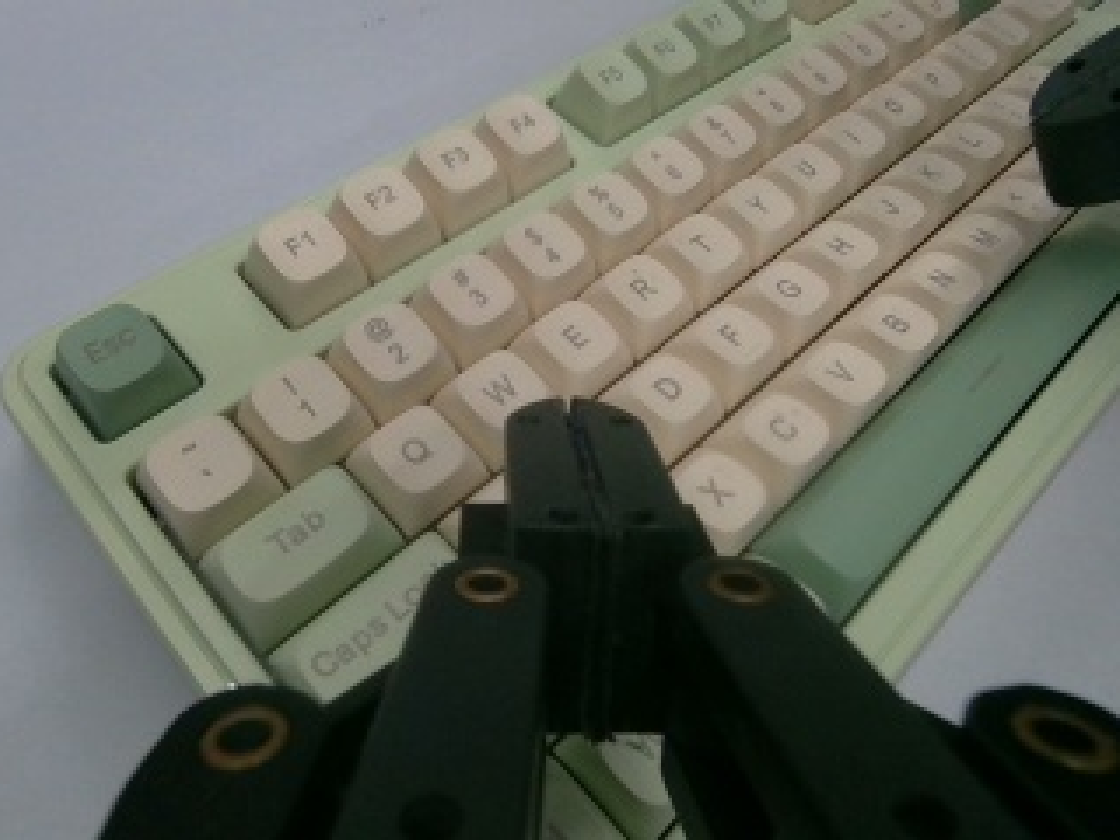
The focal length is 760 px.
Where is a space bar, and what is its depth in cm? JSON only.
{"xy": [859, 512], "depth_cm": 12.8}
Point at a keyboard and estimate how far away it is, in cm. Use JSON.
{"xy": [729, 236], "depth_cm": 15.8}
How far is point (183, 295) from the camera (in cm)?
14.4
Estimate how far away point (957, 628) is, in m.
0.146
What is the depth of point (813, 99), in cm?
18.4
